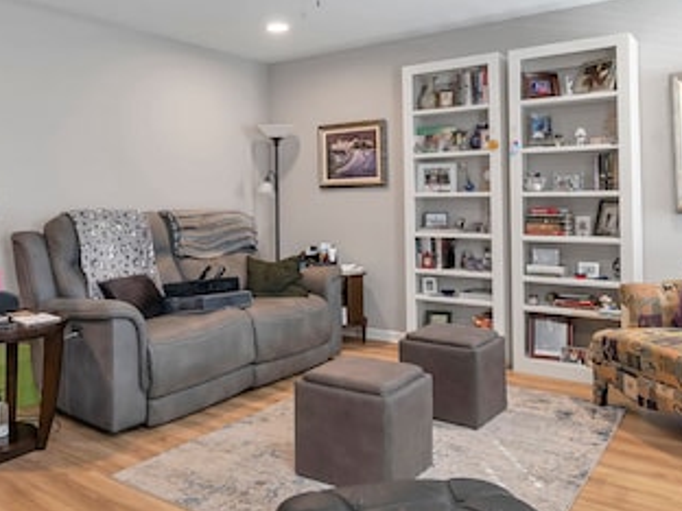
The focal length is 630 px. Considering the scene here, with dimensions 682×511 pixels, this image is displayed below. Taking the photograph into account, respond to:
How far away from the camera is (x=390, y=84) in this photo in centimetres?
521

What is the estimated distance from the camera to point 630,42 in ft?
13.4

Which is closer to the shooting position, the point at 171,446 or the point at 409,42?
the point at 171,446

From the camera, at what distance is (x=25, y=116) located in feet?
12.4

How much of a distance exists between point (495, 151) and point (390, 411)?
257cm

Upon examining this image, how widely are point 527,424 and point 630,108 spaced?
2.07m

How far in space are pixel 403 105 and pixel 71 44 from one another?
8.45ft

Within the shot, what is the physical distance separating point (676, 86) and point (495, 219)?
4.53ft

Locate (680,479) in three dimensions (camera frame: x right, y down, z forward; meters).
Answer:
(1.40, 0.91, 2.99)

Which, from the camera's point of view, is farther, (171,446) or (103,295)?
(103,295)

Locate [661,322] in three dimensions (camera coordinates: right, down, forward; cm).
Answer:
(174, 34, 382)

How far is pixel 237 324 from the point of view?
12.3ft

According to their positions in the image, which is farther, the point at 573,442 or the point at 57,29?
the point at 57,29

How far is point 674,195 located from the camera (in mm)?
4270

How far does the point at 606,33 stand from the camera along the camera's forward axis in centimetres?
435

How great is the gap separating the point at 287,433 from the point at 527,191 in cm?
244

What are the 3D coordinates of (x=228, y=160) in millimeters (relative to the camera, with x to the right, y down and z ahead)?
(-1010, -850, 5437)

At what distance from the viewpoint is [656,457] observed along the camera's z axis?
3.21 meters

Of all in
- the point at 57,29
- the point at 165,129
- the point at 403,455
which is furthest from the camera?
the point at 165,129

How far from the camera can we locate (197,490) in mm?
2656

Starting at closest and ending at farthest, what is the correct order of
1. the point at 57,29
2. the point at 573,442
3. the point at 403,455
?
the point at 403,455 → the point at 573,442 → the point at 57,29

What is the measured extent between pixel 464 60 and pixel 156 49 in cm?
235

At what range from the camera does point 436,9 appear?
433cm
